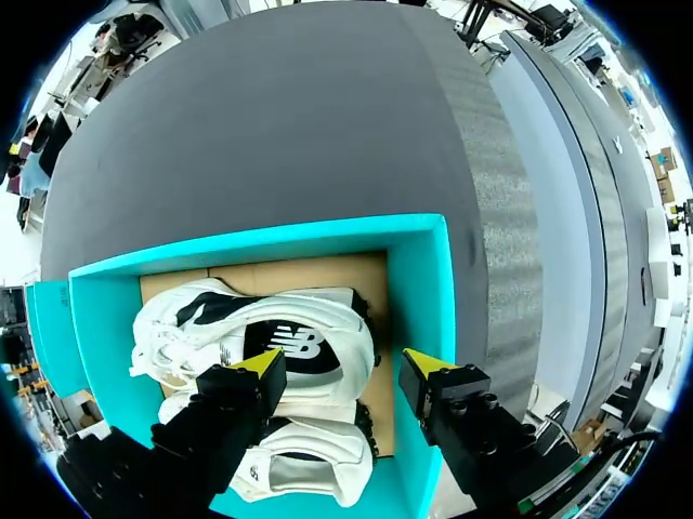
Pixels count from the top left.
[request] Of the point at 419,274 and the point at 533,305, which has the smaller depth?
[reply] point at 419,274
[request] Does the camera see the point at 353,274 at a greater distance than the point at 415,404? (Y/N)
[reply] Y
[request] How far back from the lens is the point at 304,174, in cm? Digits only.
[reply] 25.0
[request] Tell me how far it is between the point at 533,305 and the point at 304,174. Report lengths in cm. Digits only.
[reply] 36.5
